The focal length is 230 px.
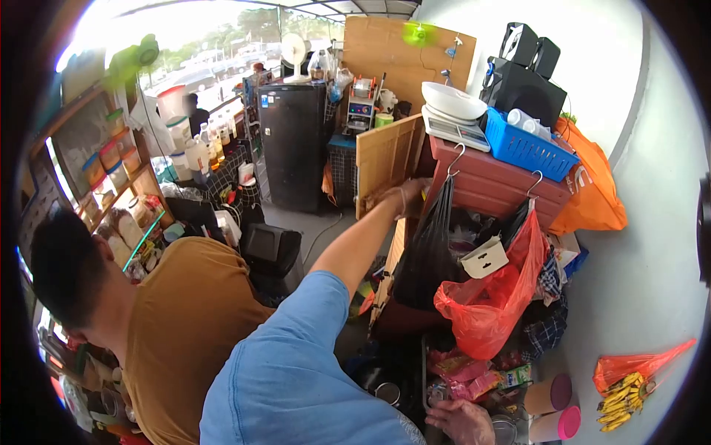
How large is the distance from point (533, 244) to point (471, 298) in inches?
7.65

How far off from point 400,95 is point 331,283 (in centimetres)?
209.3

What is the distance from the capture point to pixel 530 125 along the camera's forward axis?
1.269ft

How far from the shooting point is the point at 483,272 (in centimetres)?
42.3

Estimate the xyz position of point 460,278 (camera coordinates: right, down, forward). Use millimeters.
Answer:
(198, 103, 452)

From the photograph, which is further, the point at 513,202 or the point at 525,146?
the point at 513,202

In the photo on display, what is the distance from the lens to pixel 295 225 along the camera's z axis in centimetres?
235.6

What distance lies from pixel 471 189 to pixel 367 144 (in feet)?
0.840

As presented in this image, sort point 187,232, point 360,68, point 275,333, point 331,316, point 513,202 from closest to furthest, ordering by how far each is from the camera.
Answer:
point 275,333
point 331,316
point 513,202
point 187,232
point 360,68

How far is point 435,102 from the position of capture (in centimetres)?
47.3

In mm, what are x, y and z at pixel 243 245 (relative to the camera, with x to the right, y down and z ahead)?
(-751, 92, 1244)

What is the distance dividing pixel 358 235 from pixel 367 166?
195mm

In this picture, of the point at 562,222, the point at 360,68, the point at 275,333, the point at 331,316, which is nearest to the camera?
the point at 275,333

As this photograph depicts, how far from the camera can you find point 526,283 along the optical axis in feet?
1.255

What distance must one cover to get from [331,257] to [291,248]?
39.88 inches

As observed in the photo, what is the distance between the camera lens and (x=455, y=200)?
1.571ft

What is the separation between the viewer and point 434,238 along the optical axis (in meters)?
0.472

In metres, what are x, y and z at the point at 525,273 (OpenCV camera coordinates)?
(0.331, 0.090, 0.387)

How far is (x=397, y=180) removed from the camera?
74.3cm

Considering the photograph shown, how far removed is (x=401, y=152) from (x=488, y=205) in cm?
32.2

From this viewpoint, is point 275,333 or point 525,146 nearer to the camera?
point 275,333

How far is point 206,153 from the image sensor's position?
30.37 inches

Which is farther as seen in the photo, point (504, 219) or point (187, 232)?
point (187, 232)
